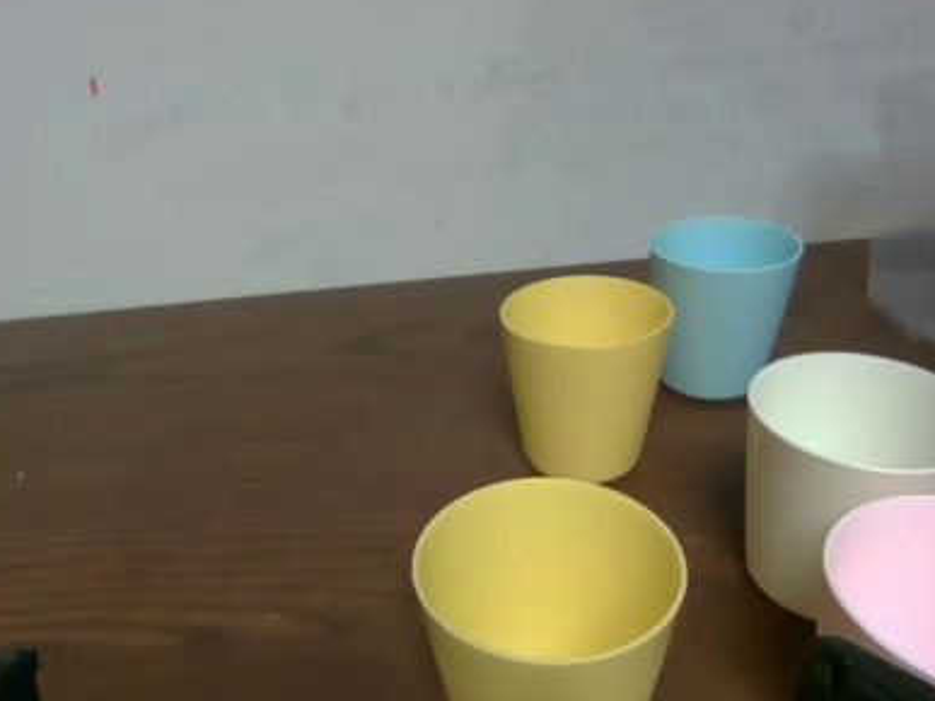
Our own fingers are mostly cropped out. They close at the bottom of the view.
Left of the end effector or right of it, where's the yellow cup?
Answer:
right
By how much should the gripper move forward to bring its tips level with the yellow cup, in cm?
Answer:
14
